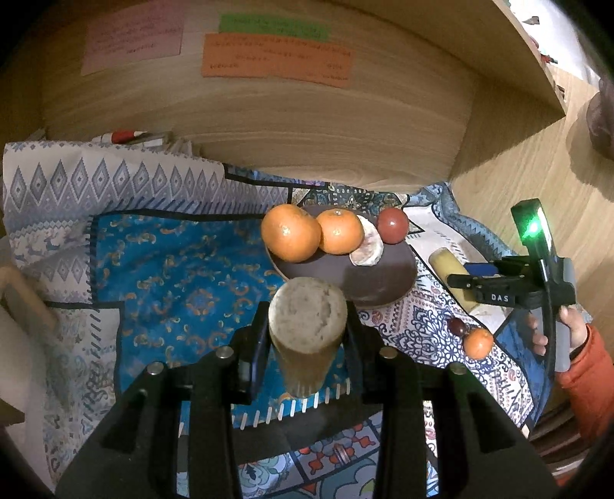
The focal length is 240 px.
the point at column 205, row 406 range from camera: 4.9 cm
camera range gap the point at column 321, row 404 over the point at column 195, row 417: 11.4 cm
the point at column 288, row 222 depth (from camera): 23.2 cm
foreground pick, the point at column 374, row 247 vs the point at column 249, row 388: the point at column 249, row 388
